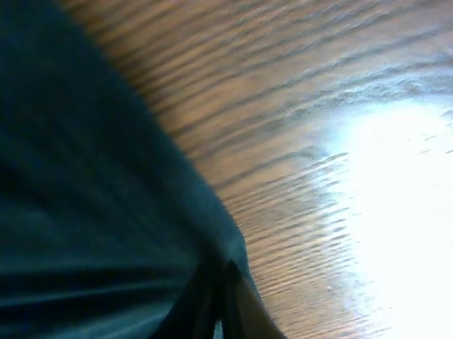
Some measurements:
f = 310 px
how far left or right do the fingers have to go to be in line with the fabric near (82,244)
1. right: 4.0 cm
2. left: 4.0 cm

2.

